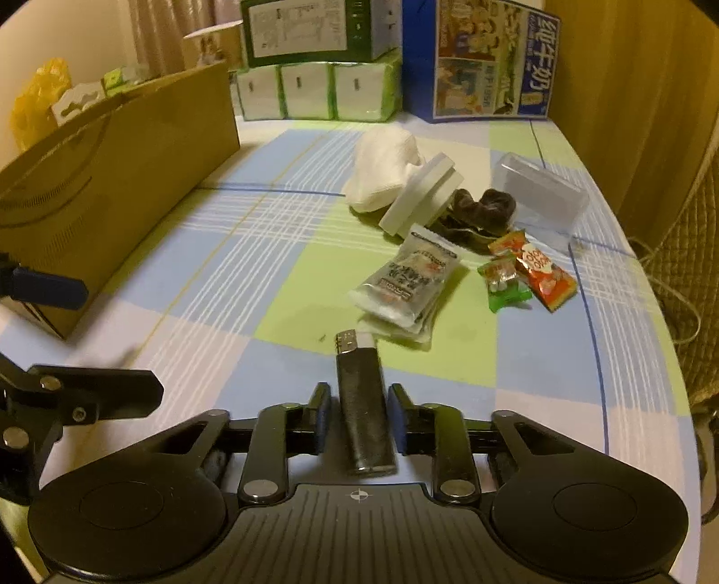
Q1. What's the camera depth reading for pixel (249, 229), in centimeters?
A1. 28.3 cm.

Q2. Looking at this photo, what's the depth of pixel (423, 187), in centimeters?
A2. 21.6 cm.

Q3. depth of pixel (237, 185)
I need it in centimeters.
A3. 33.9 cm.

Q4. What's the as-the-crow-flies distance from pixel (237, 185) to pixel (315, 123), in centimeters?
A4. 20.0 cm.

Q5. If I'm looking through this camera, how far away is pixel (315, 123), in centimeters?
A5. 45.6 cm.

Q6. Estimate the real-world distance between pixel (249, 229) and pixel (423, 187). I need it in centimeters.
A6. 15.7 cm.

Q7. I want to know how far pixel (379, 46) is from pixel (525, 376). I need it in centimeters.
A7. 50.0 cm.

